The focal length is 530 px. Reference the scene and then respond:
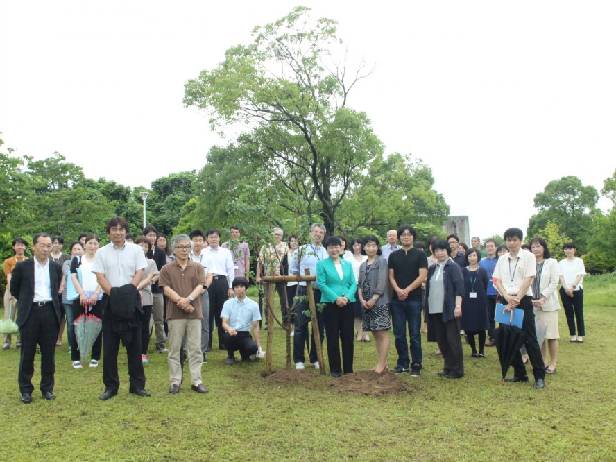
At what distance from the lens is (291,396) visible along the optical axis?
5.60 metres

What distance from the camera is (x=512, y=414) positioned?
4909 mm

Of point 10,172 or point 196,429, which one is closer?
point 196,429

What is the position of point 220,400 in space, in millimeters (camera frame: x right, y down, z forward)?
(-895, 1729, 5424)

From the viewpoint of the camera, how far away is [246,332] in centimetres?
747

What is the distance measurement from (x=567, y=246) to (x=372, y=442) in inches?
294

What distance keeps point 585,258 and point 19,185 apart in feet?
136

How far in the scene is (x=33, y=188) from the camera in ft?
69.8

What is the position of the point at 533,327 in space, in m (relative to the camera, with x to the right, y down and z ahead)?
(2.60, 1.11, 6.11)

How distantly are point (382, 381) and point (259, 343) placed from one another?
7.95 ft

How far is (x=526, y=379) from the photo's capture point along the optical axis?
20.5 feet

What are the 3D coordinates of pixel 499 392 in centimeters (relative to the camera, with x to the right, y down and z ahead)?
(207, 175, 575)

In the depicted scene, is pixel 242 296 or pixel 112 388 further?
pixel 242 296

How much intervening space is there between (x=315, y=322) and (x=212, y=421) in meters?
2.14

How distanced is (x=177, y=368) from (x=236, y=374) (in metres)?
1.13

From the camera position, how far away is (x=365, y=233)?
24.3 metres

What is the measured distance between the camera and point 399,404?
5310 millimetres

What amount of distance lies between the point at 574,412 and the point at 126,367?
549cm

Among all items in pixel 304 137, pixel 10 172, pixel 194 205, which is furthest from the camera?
pixel 194 205

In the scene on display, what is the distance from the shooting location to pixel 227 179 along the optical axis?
22134 mm

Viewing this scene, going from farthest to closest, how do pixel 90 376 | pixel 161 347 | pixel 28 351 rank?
pixel 161 347 > pixel 90 376 > pixel 28 351

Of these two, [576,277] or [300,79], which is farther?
[300,79]

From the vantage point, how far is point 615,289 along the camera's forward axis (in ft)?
74.8
